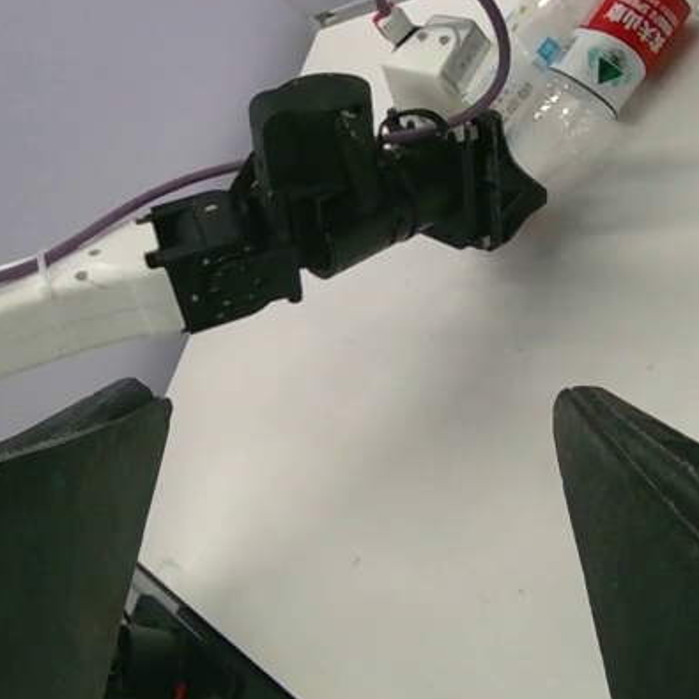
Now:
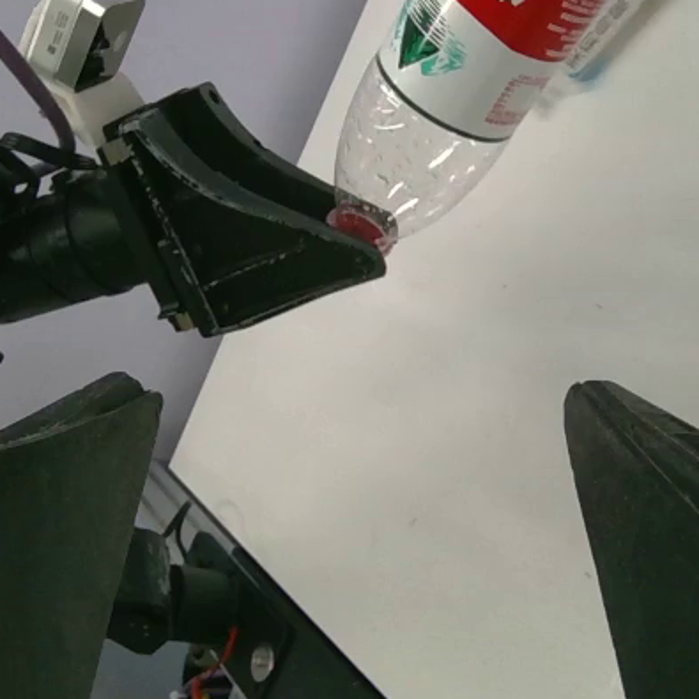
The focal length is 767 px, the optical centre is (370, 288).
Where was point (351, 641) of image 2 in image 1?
[298, 684]
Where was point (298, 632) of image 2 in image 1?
[246, 681]
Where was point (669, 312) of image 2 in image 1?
[579, 351]
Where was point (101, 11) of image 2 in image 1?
moved
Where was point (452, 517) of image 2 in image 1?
[392, 553]
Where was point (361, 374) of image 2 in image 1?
[301, 426]
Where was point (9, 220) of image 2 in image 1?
moved
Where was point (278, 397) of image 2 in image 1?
[218, 454]
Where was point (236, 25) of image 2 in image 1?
[173, 103]
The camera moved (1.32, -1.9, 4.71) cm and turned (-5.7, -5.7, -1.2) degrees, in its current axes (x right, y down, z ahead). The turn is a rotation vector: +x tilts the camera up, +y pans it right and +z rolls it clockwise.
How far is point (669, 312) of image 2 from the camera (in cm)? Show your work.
Match in image 1: (579, 351)
Lens distortion: small
Corrected for the turn = (579, 351) rotated by (5.7, 5.7, 1.2) degrees = (662, 281)
Shift in y = 281 − 312 = -31 px
Pixels from centre = 281 − 288 = -7 px
Depth = (focal length × move down − pixels from centre × move ahead) ÷ shift = (767 × (-1.9) − (-7) × 4.71) ÷ (-31) = (-1457.3 − (-32.97)) ÷ (-31) = -1424.33 ÷ (-31) = 45.9 cm
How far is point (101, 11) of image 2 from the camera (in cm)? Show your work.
Match in image 1: it moved, so can't triangulate
Depth ≈ 30.3 cm
